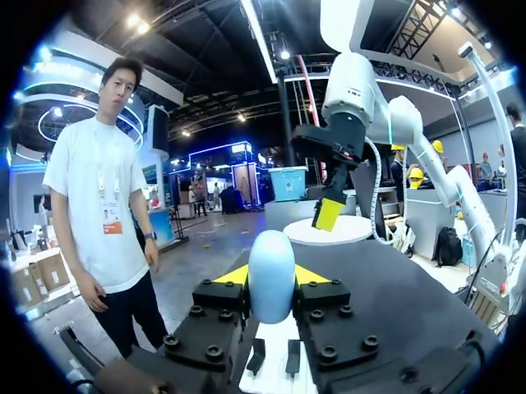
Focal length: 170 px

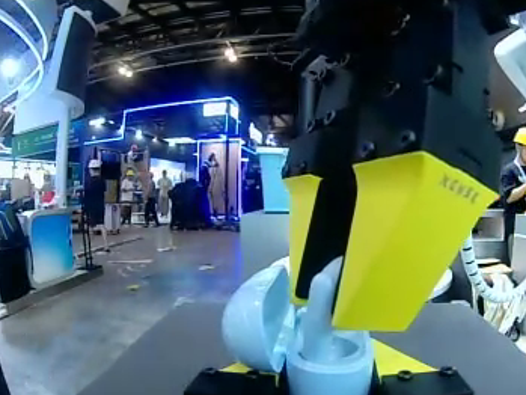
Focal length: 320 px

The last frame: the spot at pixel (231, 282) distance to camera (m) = 3.14
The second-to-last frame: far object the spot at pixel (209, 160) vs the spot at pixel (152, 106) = spot at pixel (209, 160)
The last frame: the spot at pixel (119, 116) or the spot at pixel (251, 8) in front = spot at pixel (251, 8)
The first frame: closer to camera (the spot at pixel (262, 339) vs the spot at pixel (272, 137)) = spot at pixel (262, 339)
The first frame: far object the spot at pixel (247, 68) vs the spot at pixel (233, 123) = spot at pixel (233, 123)
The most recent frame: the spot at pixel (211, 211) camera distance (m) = 6.12
